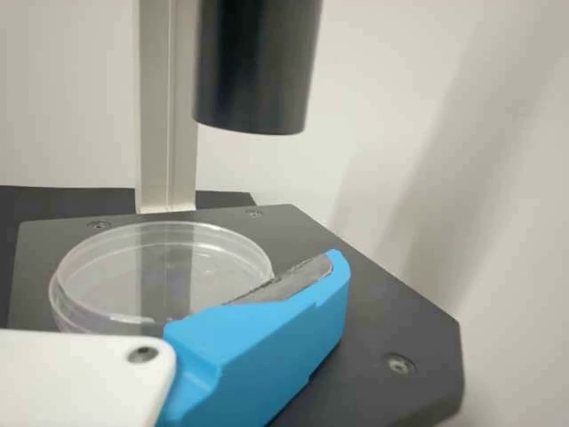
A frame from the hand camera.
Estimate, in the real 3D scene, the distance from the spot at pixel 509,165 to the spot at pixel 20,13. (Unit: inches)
25.4
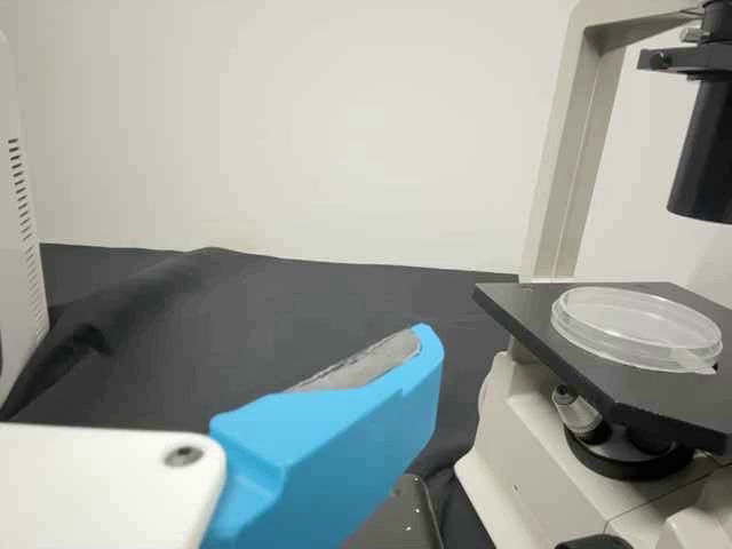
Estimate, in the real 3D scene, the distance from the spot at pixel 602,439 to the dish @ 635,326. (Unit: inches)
2.8
